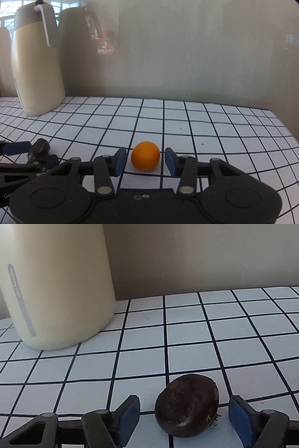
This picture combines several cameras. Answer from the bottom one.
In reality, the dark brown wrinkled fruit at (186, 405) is 40 millimetres wide.
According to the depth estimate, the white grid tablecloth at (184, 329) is 260 millimetres from the camera.
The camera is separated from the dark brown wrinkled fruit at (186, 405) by 141 millimetres.
